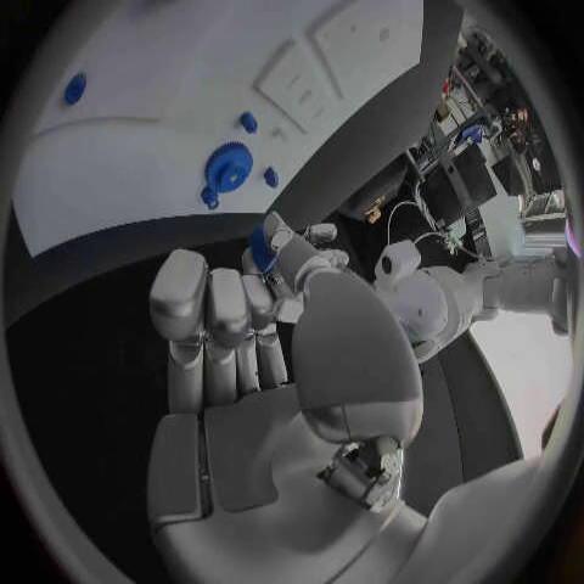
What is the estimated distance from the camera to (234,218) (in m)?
0.295

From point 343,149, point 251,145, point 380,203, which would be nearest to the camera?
point 251,145

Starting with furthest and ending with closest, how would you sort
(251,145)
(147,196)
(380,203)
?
1. (380,203)
2. (251,145)
3. (147,196)

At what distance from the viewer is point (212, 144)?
0.136 m

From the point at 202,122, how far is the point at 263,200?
0.189 m

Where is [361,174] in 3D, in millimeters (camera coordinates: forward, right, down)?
(449, 242, -304)

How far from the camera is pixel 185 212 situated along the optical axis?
0.193m

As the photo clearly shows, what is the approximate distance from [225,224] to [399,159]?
1.329 m

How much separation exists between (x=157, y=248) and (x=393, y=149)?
0.643 m

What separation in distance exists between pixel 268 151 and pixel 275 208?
0.559 feet

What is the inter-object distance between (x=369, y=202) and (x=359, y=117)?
124.0cm

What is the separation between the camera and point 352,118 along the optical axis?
20.4 cm

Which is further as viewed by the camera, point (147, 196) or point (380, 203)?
point (380, 203)

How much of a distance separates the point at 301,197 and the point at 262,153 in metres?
0.214

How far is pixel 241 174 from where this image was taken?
0.177 metres

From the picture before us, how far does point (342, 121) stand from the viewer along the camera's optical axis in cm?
20.0

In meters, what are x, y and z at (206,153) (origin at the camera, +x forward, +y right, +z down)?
(0.141, -0.088, -0.119)

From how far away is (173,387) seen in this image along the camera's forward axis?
7.2 cm

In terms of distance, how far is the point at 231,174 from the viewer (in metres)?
0.166

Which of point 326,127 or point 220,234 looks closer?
point 326,127

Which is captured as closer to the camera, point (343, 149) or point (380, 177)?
point (343, 149)

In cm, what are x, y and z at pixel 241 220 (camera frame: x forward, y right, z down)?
(32.0, -9.5, -11.7)

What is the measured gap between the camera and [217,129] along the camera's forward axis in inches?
4.91
